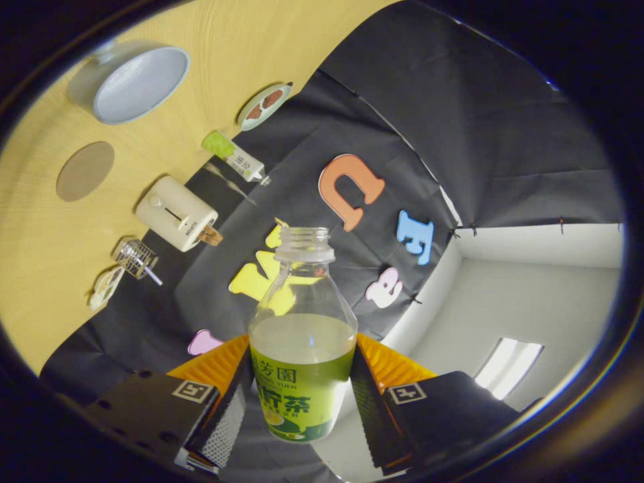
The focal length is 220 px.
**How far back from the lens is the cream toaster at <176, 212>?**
~15.7 inches

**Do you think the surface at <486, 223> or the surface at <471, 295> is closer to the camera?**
the surface at <486, 223>

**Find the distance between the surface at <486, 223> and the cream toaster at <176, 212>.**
~61.5 inches

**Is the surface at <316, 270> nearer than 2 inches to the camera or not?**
no

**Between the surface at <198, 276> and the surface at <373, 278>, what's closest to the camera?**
the surface at <198, 276>

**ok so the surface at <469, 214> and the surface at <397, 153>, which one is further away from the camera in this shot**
the surface at <469, 214>

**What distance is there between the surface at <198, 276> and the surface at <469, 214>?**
~60.2 inches

